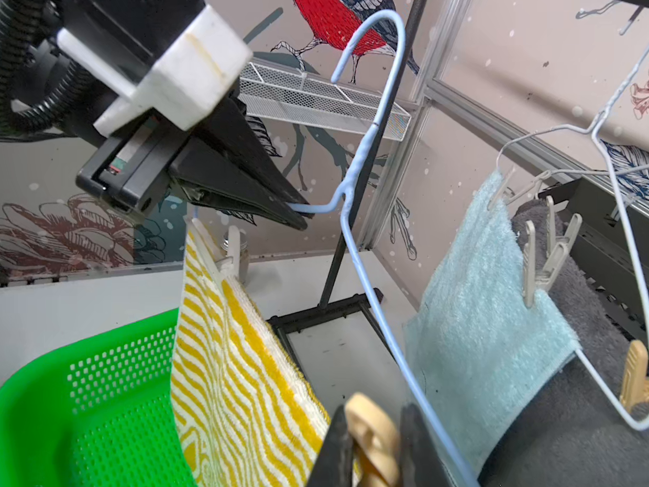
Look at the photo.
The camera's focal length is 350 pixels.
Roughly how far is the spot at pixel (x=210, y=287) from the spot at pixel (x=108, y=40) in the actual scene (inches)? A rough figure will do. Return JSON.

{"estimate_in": 9}

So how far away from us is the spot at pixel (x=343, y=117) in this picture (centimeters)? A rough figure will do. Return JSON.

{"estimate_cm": 67}

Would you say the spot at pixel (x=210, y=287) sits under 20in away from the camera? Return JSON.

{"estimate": true}

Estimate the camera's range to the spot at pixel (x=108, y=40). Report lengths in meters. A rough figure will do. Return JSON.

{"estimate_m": 0.12}

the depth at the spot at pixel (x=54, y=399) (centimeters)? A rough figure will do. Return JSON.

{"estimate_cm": 45}

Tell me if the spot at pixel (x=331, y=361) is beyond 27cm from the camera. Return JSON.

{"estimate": true}

